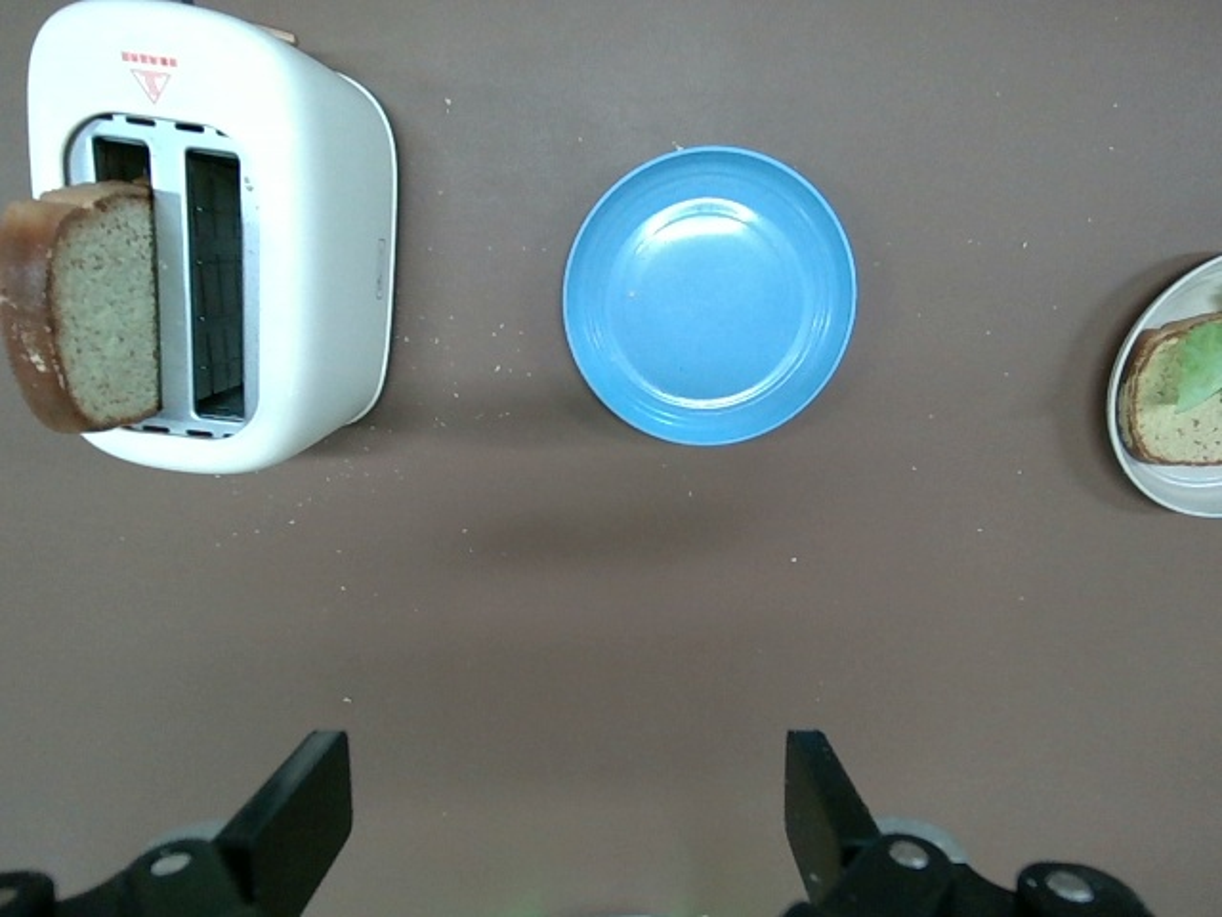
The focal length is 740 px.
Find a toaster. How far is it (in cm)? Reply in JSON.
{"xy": [260, 148], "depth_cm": 34.1}
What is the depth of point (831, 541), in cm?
57.7
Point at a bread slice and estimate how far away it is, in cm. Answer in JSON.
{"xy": [79, 256], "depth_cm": 30.4}
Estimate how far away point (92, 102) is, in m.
0.333
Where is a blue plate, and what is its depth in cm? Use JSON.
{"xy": [711, 281], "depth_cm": 51.2}
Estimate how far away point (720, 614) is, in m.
0.592
